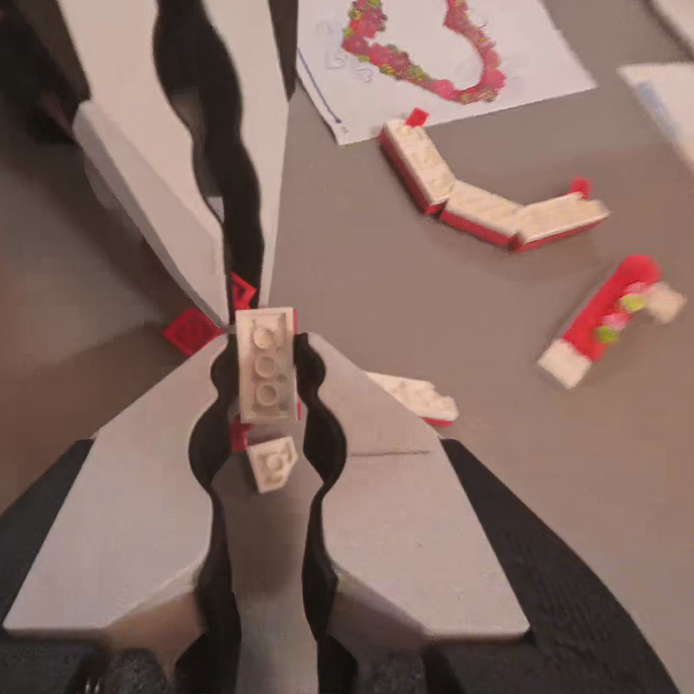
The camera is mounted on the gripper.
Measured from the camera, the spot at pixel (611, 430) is 9 in away.
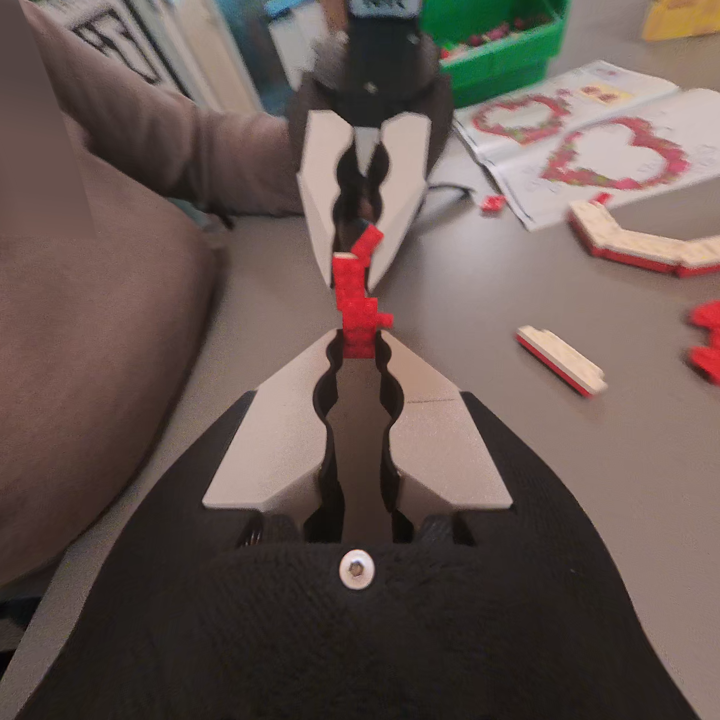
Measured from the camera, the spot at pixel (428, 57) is 7 in away.
